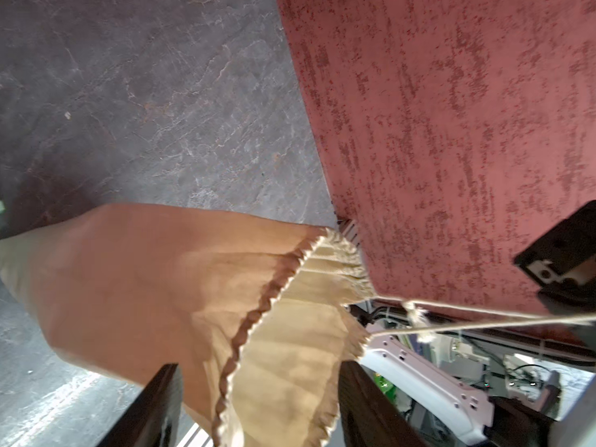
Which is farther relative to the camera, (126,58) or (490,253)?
(490,253)

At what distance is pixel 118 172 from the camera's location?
31.5cm

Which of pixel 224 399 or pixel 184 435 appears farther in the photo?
pixel 184 435

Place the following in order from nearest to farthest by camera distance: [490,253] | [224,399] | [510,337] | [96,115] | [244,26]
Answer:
1. [224,399]
2. [96,115]
3. [244,26]
4. [490,253]
5. [510,337]

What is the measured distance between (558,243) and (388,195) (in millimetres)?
485

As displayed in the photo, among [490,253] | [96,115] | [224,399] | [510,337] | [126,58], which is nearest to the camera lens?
[224,399]

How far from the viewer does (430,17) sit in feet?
1.641

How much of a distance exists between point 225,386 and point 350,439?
0.048 m

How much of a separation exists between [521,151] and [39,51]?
71.6 centimetres

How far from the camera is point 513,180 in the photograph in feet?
1.844

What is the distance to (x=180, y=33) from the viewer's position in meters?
0.379

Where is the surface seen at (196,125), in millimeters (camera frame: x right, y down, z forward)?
(-158, -142, 403)

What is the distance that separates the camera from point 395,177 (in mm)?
673

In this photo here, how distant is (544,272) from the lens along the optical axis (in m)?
0.230

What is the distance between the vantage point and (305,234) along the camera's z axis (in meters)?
0.144

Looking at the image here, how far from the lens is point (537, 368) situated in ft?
2.290

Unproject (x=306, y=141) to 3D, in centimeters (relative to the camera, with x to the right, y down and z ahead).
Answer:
(1.6, -17.4, 63.0)

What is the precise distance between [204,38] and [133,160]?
0.735ft

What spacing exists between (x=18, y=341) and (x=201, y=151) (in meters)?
0.306

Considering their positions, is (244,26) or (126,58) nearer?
(126,58)

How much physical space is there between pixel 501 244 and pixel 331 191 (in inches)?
15.10

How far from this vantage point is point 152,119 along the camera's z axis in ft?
1.143

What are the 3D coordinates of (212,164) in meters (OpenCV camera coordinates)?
(-0.141, -0.090, 0.426)
